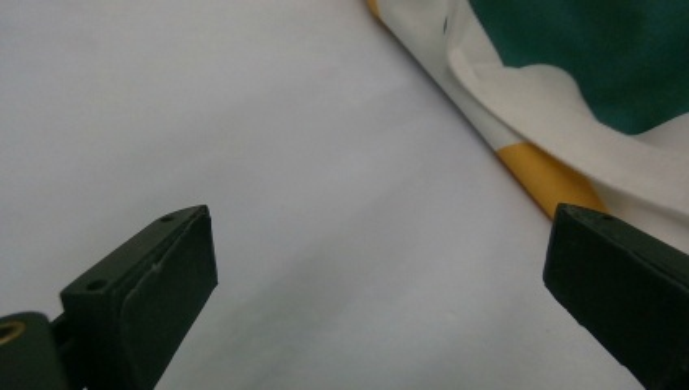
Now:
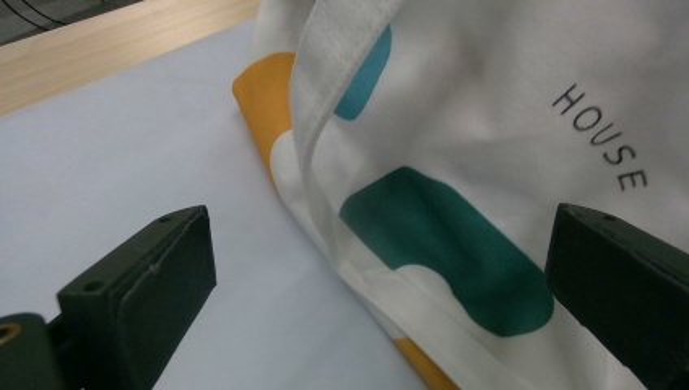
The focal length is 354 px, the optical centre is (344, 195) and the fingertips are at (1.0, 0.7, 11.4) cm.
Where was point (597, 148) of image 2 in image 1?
out of view
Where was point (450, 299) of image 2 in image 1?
[576, 100]
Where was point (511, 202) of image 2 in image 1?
out of view
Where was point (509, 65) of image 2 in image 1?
out of view
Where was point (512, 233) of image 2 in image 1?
out of view
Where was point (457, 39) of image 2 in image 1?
out of view
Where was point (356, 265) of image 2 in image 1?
[470, 56]
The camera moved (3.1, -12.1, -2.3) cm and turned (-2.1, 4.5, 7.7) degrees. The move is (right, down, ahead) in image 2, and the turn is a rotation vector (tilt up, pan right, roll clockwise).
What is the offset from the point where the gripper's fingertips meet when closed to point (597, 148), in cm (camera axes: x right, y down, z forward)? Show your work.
Same point in image 1: out of view, so can't triangulate
Depth ≈ 12.3 cm
Right of the camera = (x − centre x) × depth / focal length = (597 − 344) × 12.3 / 354 = 8.8 cm
Down from the camera = (y − centre y) × depth / focal length = (148 − 195) × 12.3 / 354 = -1.6 cm
Offset = (right, down, depth) − fingertips = (8.8, -1.6, 12.3) − (1.0, 0.7, 11.4) = (7.8, -2.3, 0.9) cm
Between the fingers? no
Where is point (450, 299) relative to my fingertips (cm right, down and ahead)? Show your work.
Same point in image 1: (576, 100)
Lens distortion: small
Without the rotation = (576, 100) rotated by (2.1, -4.5, -7.7) degrees = (526, 63)
Parallax in y = 63 − 299 = -236 px
Pixels from centre = 63 − 195 = -132 px
Depth = (focal length × move down − pixels from centre × move ahead) / parallax = (354 × (-12.1) − (-132) × (-2.3)) / (-236) = (-4283.4 − 303.6) / (-236) = -4587 / (-236) = 19.4 cm
Right of the camera = (x − centre x) × depth / focal length = (450 − 344) × 19.4 / 354 = 5.8 cm
Down from the camera = (y − centre y) × depth / focal length = (299 − 195) × 19.4 / 354 = 5.7 cm
Offset = (right, down, depth) − fingertips = (5.8, 5.7, 19.4) − (1.0, 0.7, 11.4) = (4.8, 5.0, 8.0) cm
Between the fingers? no
